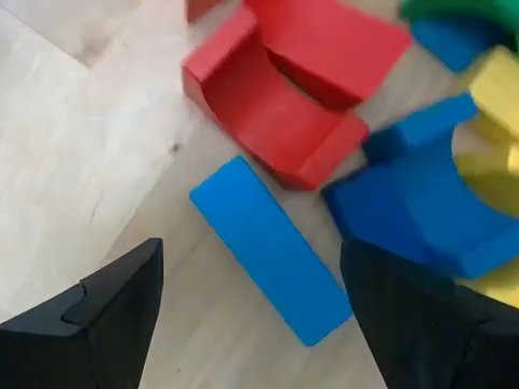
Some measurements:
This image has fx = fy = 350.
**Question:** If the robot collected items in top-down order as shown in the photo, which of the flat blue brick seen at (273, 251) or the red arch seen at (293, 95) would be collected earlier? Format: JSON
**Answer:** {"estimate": "the red arch"}

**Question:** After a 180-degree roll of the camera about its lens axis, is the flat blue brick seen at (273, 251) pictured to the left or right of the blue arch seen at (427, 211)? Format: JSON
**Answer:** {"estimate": "right"}

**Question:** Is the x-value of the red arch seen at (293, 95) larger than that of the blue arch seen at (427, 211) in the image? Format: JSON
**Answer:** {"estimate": "no"}

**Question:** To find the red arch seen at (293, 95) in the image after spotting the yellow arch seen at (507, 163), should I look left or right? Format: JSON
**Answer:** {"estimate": "left"}

